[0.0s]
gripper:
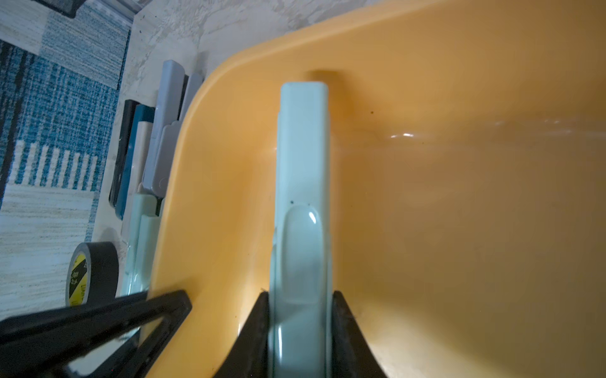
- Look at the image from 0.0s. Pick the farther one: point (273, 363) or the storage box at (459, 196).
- The storage box at (459, 196) sits farther back.
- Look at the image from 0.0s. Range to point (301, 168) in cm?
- 9.3 cm or so.
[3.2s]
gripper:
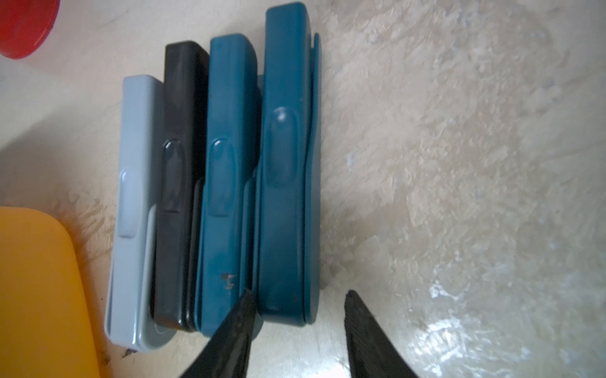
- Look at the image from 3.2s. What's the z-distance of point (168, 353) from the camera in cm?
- That's 13.9 cm.
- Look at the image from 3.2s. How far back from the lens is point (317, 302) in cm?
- Roughly 10.4 cm from the viewpoint.
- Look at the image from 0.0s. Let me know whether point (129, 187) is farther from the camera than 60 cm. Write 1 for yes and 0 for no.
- 0
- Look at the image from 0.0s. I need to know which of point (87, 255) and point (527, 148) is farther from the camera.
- That's point (87, 255).
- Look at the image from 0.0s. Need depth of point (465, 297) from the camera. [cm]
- The depth is 10.6 cm.
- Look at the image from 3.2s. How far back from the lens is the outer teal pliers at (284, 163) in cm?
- 9.6 cm or so.
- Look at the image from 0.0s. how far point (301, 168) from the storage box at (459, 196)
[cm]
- 8.6 cm or so.
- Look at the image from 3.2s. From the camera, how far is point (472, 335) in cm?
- Its depth is about 10.1 cm.
